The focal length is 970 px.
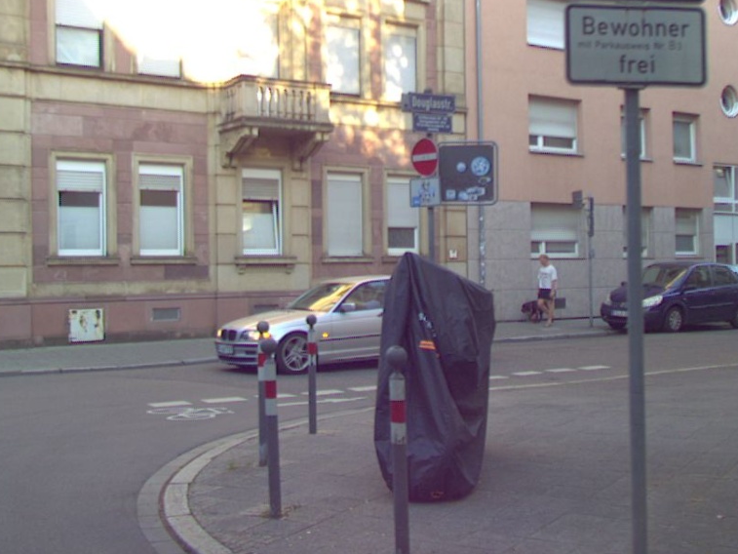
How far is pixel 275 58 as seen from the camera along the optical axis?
20891mm

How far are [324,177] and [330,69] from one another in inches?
95.7

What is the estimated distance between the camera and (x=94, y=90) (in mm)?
18563

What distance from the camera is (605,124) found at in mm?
26876

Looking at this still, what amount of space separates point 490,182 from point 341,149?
38.5 feet

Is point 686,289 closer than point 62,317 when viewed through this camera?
No

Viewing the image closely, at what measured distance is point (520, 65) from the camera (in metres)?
25.1

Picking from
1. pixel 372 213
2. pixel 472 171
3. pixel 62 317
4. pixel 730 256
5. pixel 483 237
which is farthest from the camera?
pixel 730 256

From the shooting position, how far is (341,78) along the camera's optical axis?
22140 millimetres

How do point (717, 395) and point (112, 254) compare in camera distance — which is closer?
point (717, 395)

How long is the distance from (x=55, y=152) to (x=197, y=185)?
300cm

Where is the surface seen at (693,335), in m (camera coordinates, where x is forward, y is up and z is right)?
(23.10, -1.29, 7.52)

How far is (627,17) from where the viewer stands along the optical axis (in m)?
3.81

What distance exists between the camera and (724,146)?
29889 mm

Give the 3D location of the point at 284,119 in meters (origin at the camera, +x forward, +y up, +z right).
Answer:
(19.84, 3.14, -1.76)

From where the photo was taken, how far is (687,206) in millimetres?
28835

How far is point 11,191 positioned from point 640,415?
12553 mm

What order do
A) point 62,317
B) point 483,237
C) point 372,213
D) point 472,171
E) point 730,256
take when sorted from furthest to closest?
1. point 730,256
2. point 483,237
3. point 372,213
4. point 62,317
5. point 472,171

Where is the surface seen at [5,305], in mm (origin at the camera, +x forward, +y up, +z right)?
(17388, -513, -6625)

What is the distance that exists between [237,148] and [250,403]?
9.27 meters

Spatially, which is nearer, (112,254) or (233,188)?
(112,254)

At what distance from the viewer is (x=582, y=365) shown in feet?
51.5

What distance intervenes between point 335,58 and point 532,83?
5980mm
